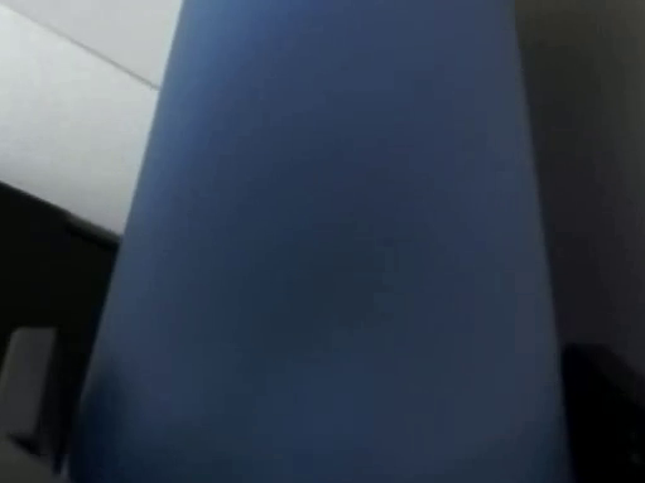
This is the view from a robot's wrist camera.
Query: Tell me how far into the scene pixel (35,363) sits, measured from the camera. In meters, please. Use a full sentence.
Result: In this image, the depth of pixel (35,363) is roughly 0.135 m.
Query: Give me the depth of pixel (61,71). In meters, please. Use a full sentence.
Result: Pixel (61,71) lies at roughly 0.328 m from the camera.
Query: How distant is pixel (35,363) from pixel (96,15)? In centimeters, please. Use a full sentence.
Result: As the crow flies, pixel (96,15) to pixel (35,363) is 15.4 cm.
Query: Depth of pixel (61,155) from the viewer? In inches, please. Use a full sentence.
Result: Pixel (61,155) lies at roughly 15.1 in from the camera.
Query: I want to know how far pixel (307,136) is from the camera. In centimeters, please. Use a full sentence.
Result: From the viewpoint of this photo, pixel (307,136) is 14.8 cm away.
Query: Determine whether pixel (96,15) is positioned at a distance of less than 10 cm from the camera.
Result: no
